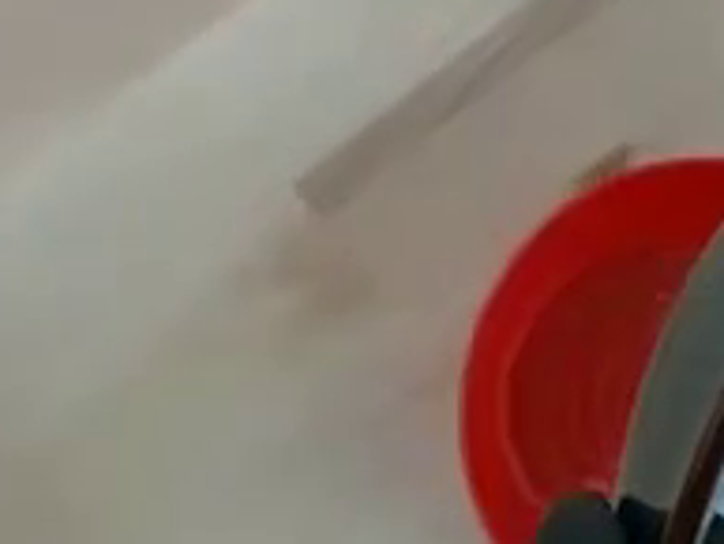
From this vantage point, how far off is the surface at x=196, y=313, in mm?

317 mm

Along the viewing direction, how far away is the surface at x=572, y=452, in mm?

309 mm

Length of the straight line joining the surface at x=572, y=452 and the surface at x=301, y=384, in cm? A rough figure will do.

7 cm

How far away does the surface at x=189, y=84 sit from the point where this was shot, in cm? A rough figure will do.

32 cm

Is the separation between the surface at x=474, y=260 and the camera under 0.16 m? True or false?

false

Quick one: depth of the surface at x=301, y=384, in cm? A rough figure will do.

32 cm

